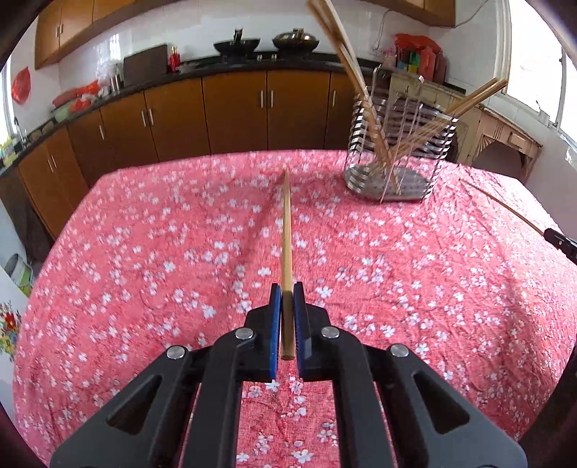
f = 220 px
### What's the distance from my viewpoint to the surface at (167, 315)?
Estimated at 15.2 cm.

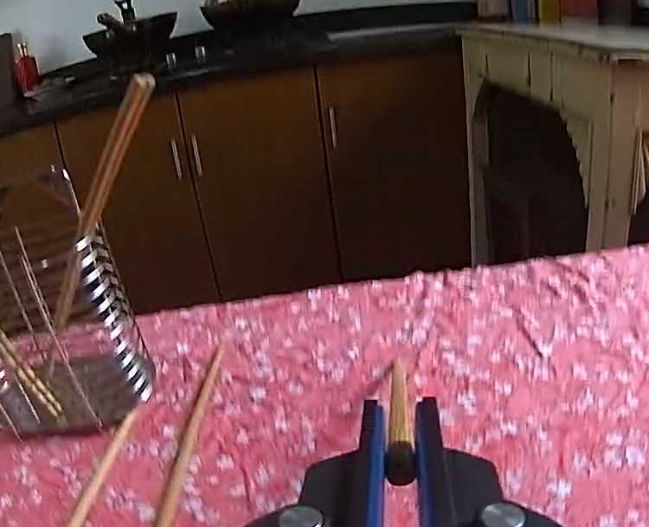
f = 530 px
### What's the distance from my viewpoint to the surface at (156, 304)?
Estimated at 160.5 cm.

